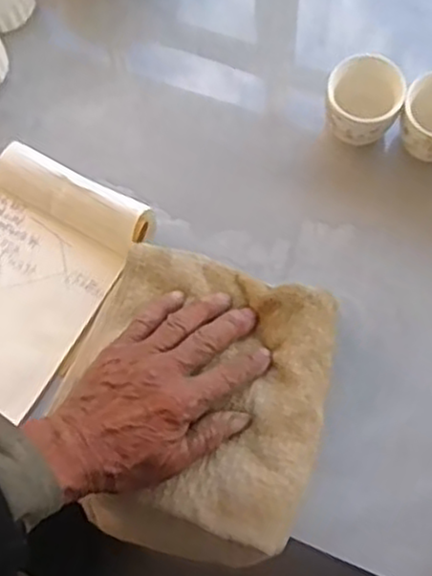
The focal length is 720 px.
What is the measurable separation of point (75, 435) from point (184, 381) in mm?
77

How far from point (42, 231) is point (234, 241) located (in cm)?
15.0

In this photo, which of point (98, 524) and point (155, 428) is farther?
point (98, 524)

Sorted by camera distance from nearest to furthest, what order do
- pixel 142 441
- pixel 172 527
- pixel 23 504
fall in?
pixel 23 504, pixel 142 441, pixel 172 527

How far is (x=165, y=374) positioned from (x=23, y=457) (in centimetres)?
10.3

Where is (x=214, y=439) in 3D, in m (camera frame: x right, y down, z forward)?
(-0.001, 0.101, 0.471)

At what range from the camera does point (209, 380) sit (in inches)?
18.41

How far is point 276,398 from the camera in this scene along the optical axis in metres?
0.49

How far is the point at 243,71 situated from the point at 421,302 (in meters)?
0.25

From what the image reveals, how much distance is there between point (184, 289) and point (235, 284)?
0.122 feet

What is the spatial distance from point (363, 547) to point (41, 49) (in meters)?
0.48

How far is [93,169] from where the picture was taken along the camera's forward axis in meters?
0.59

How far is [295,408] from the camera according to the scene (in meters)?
0.48

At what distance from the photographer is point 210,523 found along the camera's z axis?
0.47m

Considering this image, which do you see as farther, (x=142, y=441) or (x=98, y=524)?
(x=98, y=524)

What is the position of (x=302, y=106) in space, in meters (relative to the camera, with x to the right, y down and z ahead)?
(0.070, -0.146, 0.600)

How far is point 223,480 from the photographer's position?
47.4cm

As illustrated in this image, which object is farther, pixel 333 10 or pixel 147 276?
pixel 333 10

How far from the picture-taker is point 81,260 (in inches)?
21.87

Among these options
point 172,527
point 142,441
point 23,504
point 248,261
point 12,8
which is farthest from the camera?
point 12,8

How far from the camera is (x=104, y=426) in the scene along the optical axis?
45.2cm

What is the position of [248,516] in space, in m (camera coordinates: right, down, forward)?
(0.021, 0.150, 0.462)

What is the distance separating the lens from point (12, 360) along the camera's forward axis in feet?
1.76
